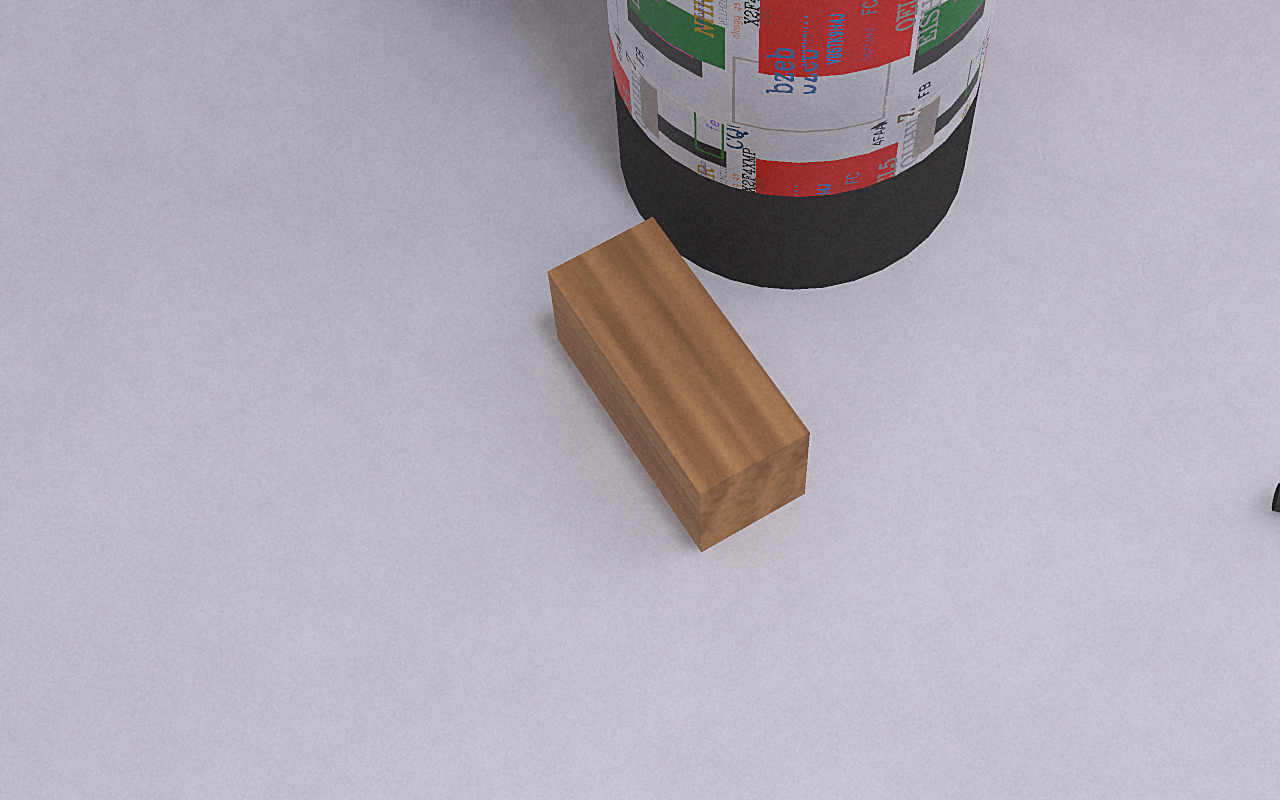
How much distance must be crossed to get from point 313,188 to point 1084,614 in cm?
21.7

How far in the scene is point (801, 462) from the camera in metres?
0.430

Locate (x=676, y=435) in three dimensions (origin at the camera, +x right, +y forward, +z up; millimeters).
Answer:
(8, 420, -8)

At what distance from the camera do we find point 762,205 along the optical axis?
442mm

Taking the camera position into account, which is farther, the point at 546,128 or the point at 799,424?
the point at 546,128

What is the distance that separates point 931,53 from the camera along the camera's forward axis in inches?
15.94

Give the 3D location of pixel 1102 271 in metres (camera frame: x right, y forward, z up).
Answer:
(0.113, 0.471, 0.031)

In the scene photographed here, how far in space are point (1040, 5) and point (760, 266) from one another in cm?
11.5

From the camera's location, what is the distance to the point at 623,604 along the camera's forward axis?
43.4 centimetres

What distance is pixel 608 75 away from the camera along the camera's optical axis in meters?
0.506

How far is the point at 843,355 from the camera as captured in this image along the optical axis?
0.463 meters

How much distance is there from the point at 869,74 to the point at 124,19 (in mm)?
224

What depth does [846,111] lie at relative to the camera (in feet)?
1.346

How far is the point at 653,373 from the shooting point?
0.427 meters

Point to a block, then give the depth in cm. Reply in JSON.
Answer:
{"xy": [679, 383], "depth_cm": 42.6}

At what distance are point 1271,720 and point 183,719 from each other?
0.236m

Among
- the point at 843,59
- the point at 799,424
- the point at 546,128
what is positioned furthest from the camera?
the point at 546,128

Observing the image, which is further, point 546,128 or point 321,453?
point 546,128
